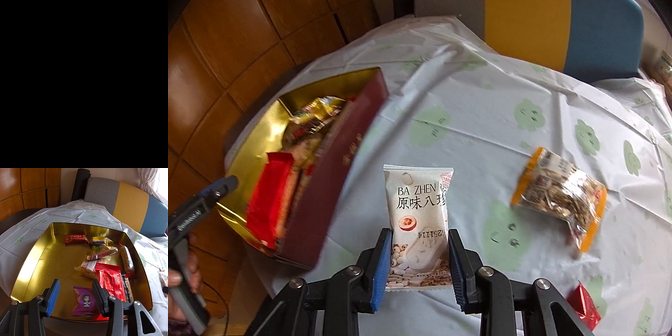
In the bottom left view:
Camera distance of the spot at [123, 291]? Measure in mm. 146 millimetres
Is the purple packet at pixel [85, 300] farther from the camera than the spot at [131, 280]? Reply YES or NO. NO
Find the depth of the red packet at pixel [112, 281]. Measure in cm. 15.6 centimetres
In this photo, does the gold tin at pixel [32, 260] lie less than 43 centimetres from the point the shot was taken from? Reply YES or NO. YES
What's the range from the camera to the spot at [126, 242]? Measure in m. 0.281 metres
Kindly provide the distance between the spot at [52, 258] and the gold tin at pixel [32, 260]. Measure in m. 0.058 metres
